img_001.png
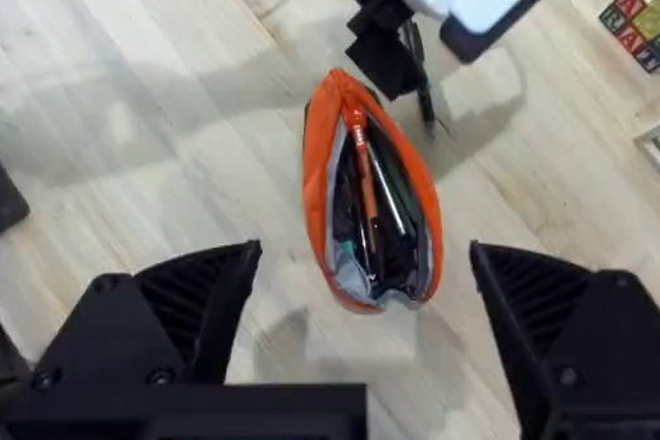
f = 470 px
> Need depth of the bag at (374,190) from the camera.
43.9 cm
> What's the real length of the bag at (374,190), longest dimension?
20.2 cm
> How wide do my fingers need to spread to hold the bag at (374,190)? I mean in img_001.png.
11.3 cm
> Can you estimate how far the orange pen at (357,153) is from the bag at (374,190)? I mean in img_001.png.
4.5 cm
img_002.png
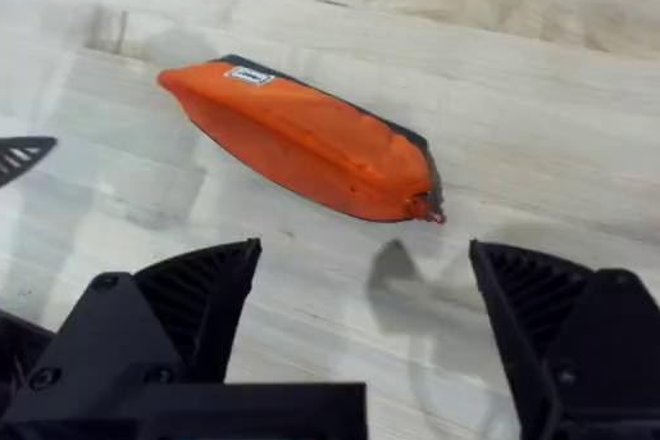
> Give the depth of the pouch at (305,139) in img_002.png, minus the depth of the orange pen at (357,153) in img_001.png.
-8.0 cm
